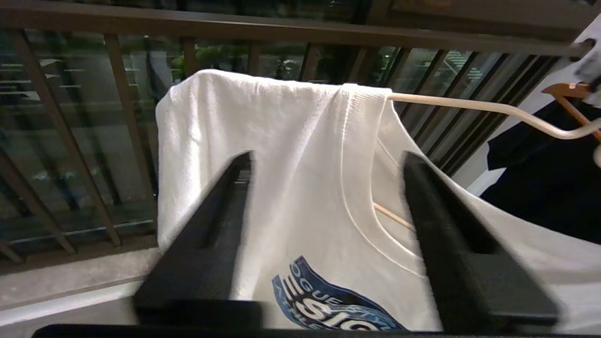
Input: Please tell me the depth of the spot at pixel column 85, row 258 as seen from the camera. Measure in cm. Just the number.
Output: 86.6
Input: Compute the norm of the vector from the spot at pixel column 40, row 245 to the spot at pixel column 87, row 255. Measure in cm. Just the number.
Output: 11.8
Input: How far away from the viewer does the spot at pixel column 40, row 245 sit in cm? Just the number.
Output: 83.3
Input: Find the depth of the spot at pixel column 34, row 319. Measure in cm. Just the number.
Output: 89.3
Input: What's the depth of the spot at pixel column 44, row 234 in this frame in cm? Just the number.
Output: 82.9
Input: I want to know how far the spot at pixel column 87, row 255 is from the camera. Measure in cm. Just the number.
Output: 86.6
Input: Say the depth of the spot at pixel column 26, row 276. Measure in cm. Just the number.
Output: 82.0
